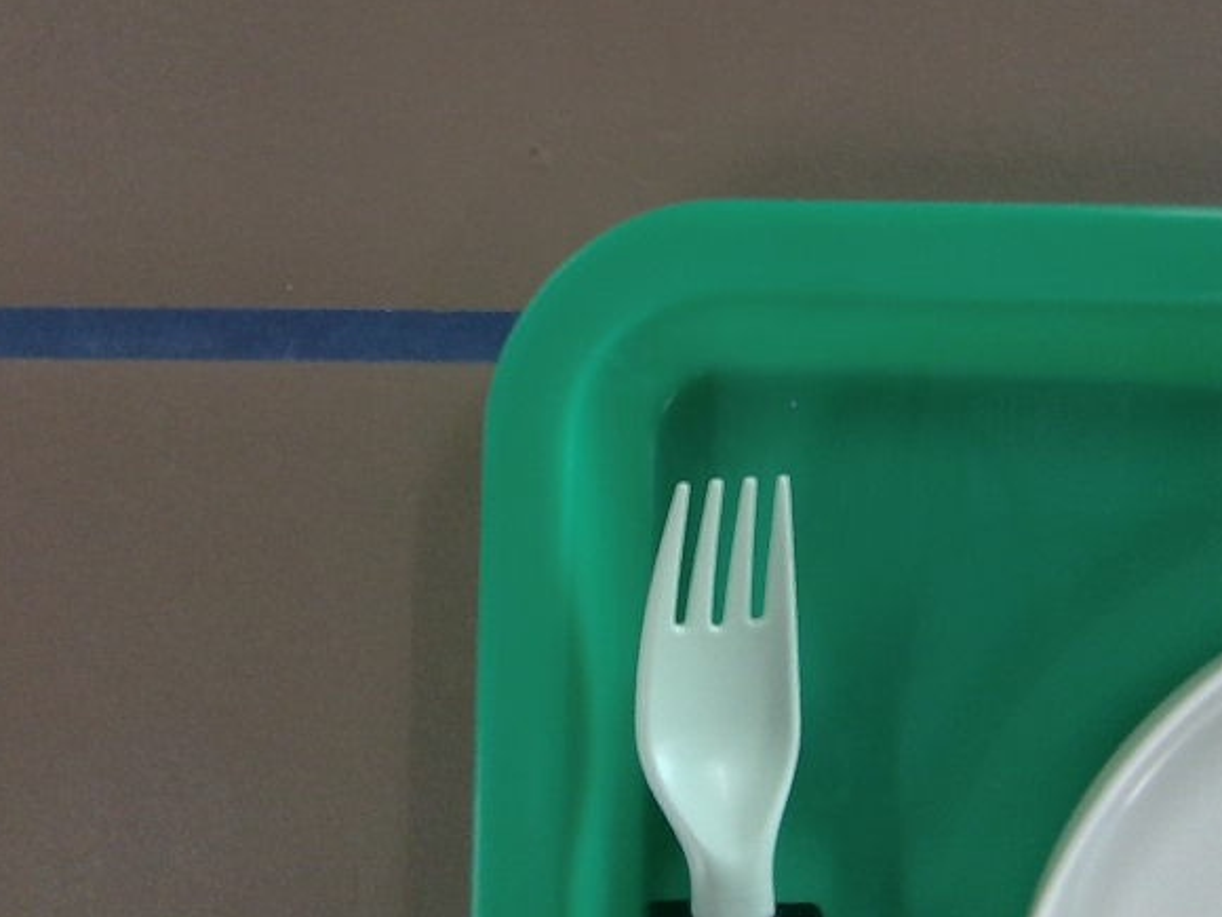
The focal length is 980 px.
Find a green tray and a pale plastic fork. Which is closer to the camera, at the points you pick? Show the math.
Green tray: at (1050, 424), depth ≈ 17.4 cm
Pale plastic fork: at (717, 684), depth ≈ 14.8 cm
Depths: 14.8 < 17.4
Answer: pale plastic fork
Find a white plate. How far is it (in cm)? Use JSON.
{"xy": [1204, 835], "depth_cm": 16.8}
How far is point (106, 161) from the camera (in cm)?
18.9
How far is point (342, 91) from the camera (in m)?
0.18
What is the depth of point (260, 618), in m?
0.19
